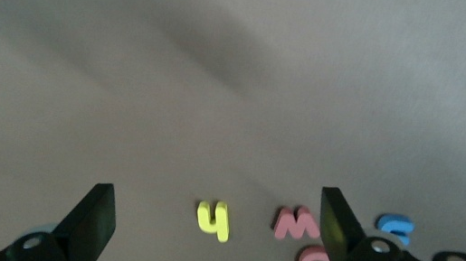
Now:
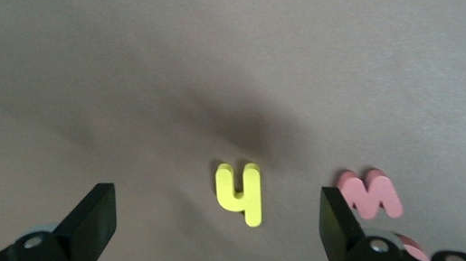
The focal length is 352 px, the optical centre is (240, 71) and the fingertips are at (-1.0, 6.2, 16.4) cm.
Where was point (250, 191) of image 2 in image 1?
[220, 220]
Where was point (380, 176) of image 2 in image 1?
[305, 211]
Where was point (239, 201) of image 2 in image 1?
[212, 226]
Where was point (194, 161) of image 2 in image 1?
[183, 199]
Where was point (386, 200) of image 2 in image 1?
[309, 228]
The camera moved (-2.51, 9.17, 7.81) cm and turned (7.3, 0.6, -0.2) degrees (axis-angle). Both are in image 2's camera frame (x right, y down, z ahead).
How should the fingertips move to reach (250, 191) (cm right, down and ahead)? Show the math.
Match in image 1: (220, 220)
Lens distortion: small
Corrected for the turn = (220, 220) rotated by (-7.3, -0.6, 0.2) degrees = (214, 276)
Disparity in y = 276 - 191 = 85 px
Pixels from centre = 276 - 71 = 205 px
Depth = (focal length * move down - pixels from centre * move ahead) / disparity = (352 * 9.17 - 205 * 7.81) / 85 = (3227.84 - 1601.05) / 85 = 1626.79 / 85 = 19.1 cm
Right of the camera = (x - centre x) * depth / focal length = (250 - 240) * 19.1 / 352 = 0.5 cm
Down from the camera = (y - centre y) * depth / focal length = (191 - 71) * 19.1 / 352 = 6.5 cm
From the fingertips = (right, down, depth) - fingertips = (0.5, 6.5, 19.1) - (-1.0, 6.2, 16.4) = (1.5, 0.3, 2.7) cm
Is that point where the fingertips would close? no
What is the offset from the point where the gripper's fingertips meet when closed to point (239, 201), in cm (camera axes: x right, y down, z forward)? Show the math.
Match in image 1: (212, 226)
Lens distortion: small
Corrected for the turn = (212, 226) rotated by (-7.3, -0.6, 0.2) degrees = (206, 283)
Disparity in y = 283 - 201 = 82 px
Pixels from centre = 283 - 71 = 212 px
Depth = (focal length * move down - pixels from centre * move ahead) / disparity = (352 * 9.17 - 212 * 7.81) / 82 = (3227.84 - 1655.72) / 82 = 1572.12 / 82 = 19.2 cm
Right of the camera = (x - centre x) * depth / focal length = (239 - 240) * 19.2 / 352 = -0.1 cm
Down from the camera = (y - centre y) * depth / focal length = (201 - 71) * 19.2 / 352 = 7.1 cm
From the fingertips = (right, down, depth) - fingertips = (-0.1, 7.1, 19.2) - (-1.0, 6.2, 16.4) = (0.9, 0.9, 2.8) cm
Is that point where the fingertips would close? no
